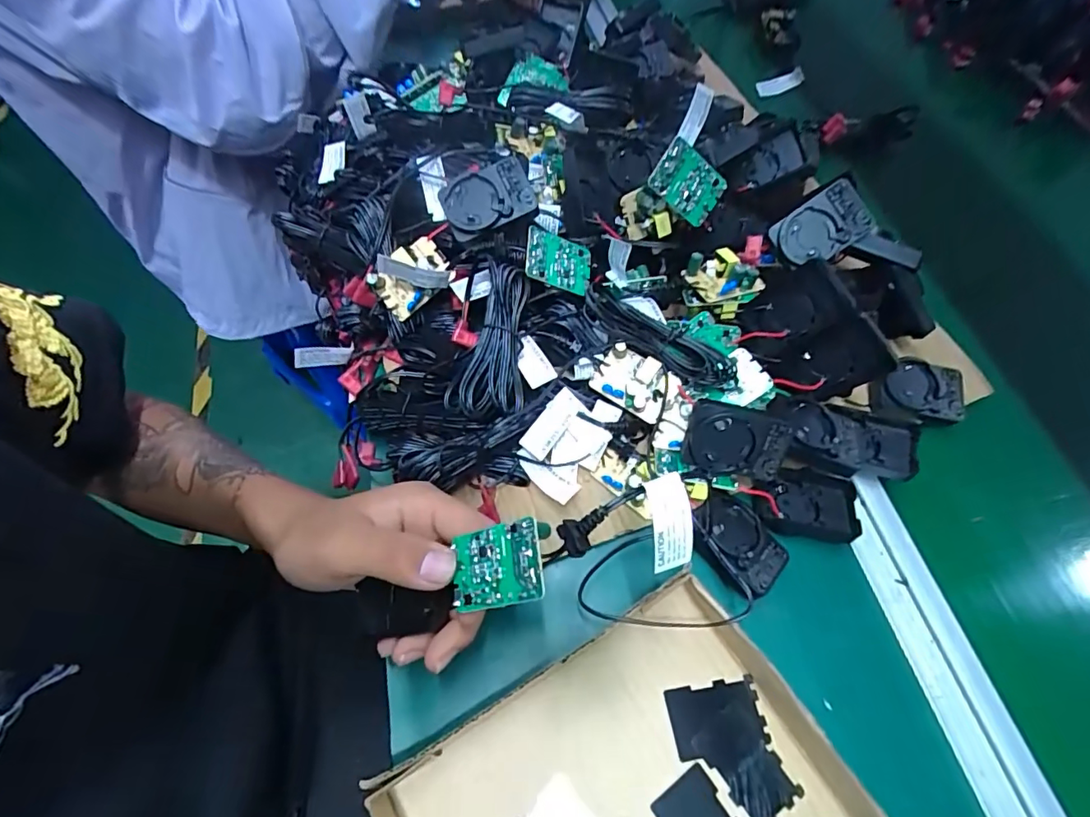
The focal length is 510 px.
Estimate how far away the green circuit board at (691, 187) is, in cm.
34.5
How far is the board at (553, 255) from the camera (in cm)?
34.4
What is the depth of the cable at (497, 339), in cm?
30.7
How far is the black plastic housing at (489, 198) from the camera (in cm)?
33.2
